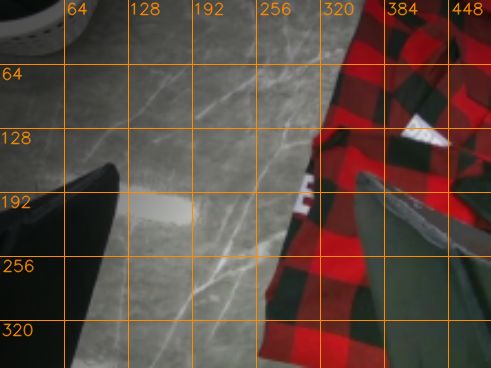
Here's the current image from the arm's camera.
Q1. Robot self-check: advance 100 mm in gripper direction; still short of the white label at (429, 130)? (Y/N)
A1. Y

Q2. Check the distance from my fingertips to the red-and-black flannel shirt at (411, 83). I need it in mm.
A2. 319

